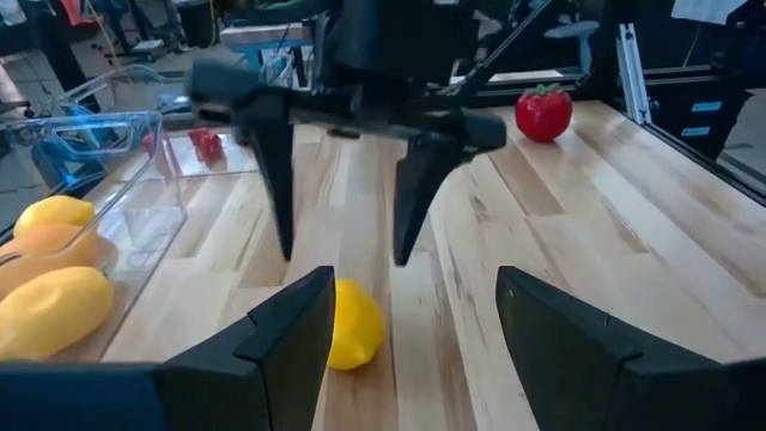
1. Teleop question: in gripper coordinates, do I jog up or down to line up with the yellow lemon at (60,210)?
down
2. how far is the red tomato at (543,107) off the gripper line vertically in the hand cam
up 0.023 metres
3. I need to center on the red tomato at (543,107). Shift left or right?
right
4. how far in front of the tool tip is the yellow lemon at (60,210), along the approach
~0.219 metres
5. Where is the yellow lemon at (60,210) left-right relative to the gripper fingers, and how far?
left 0.294 metres
